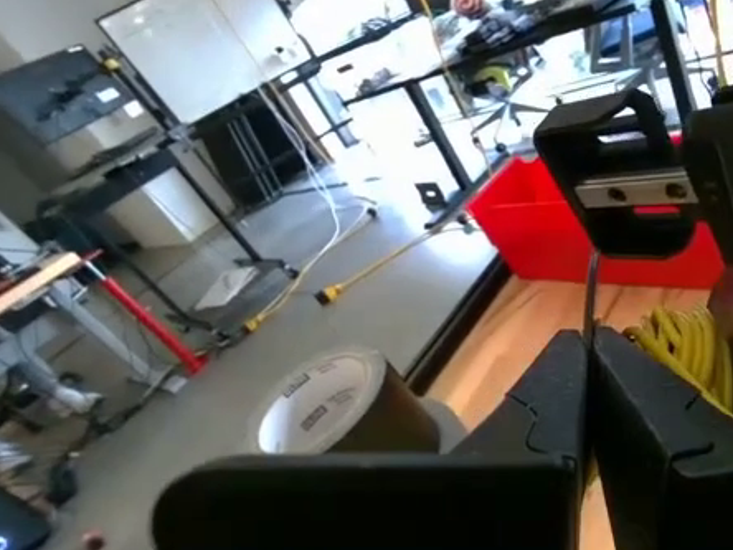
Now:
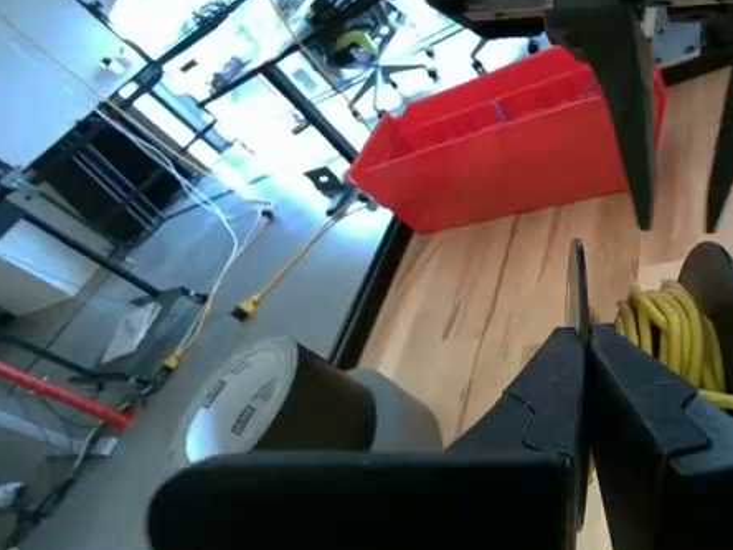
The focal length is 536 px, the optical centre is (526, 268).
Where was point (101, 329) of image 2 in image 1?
[203, 278]
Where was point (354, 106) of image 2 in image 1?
[476, 133]
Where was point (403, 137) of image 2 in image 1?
[525, 185]
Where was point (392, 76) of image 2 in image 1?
[517, 114]
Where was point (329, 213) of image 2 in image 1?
[427, 227]
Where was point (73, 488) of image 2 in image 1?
[139, 412]
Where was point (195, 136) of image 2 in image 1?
[330, 128]
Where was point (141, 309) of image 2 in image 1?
[240, 270]
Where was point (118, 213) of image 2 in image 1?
[247, 180]
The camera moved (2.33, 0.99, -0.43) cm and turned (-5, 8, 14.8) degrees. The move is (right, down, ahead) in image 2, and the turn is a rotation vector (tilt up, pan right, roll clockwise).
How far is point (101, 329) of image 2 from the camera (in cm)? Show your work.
Same point in image 1: (203, 278)
Lens distortion: small
With the camera's turn undone = (203, 278) rotated by (5, -8, -14.8) degrees = (103, 331)
Shift in x = 103 - 101 = 2 px, too small to triangulate
Depth ~ 321.9 cm
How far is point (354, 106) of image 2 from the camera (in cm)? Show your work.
Same point in image 1: (476, 133)
Lens distortion: small
With the camera's turn undone = (476, 133) rotated by (5, -8, -14.8) degrees = (356, 106)
Shift in x = 356 - 354 = 2 px, too small to triangulate
Depth ~ 327.0 cm
